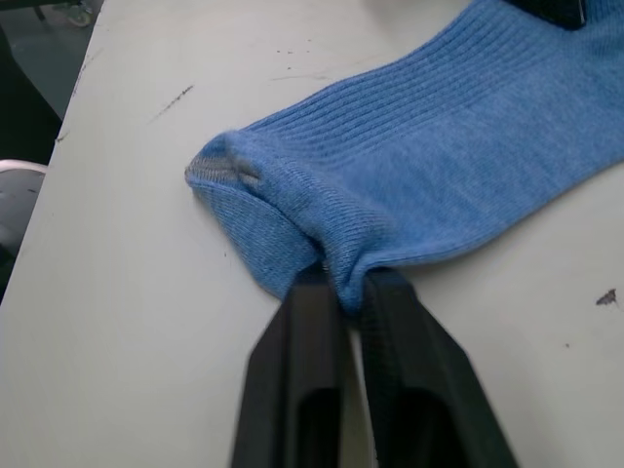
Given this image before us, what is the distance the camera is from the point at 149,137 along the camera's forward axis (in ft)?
0.442

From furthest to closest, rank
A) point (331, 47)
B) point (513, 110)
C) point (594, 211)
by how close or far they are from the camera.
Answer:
point (331, 47) → point (513, 110) → point (594, 211)

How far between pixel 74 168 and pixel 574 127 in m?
0.169

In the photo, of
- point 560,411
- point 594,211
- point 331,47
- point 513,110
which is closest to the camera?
point 560,411

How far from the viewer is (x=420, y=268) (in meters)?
0.098

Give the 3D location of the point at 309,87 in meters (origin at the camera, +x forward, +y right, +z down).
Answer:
(0.142, -0.001, -0.054)

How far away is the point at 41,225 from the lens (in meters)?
0.118

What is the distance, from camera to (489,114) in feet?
0.418

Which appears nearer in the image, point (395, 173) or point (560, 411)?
point (560, 411)

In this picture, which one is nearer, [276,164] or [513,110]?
[276,164]

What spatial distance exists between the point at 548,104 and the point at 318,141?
0.081m

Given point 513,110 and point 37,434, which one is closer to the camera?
point 37,434

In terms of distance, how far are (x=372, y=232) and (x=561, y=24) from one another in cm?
13.3

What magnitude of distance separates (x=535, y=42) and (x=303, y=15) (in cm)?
9.7

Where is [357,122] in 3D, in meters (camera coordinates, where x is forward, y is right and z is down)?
(0.127, 0.015, -0.037)

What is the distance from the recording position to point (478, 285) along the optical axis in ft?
0.315

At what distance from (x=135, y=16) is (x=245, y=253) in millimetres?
146

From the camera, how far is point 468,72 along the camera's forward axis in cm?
14.0

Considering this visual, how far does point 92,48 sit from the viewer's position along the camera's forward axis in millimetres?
166

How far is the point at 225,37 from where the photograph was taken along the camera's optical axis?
0.540ft

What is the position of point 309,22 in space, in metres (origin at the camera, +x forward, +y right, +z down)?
(0.167, -0.001, -0.092)

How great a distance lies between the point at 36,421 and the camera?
90 mm

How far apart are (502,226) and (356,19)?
0.116 m
